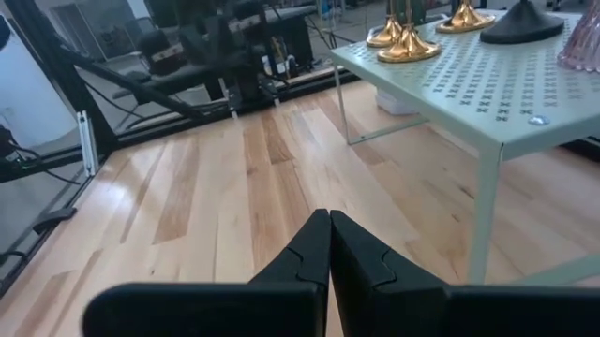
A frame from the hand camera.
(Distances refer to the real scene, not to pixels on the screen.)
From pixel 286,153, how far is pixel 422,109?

0.320 m

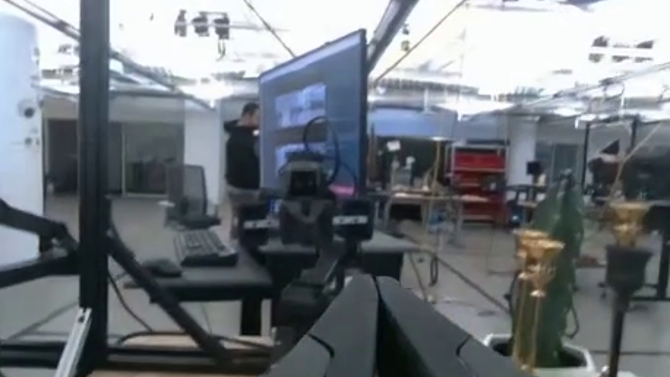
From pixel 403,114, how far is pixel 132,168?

2.594 m

